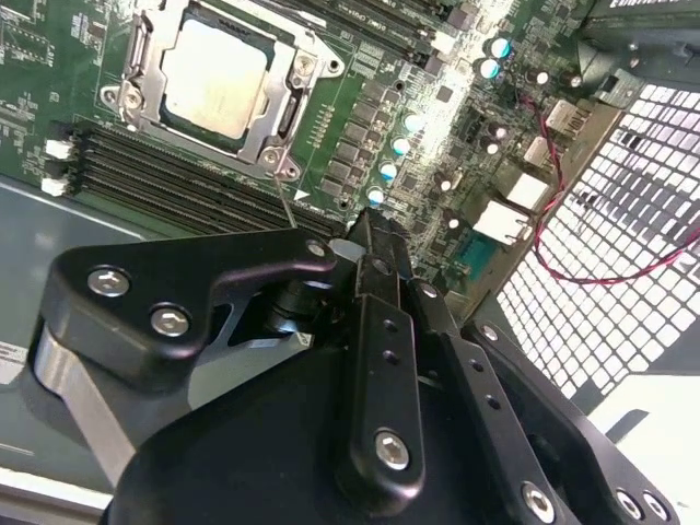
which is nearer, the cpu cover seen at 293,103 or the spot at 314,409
the spot at 314,409
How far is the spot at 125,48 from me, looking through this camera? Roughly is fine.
20 centimeters
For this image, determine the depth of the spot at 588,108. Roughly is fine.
20 centimeters
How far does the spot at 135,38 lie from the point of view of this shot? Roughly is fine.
19 centimeters
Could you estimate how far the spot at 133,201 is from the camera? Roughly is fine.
23 centimeters
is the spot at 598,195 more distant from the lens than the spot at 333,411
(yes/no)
yes
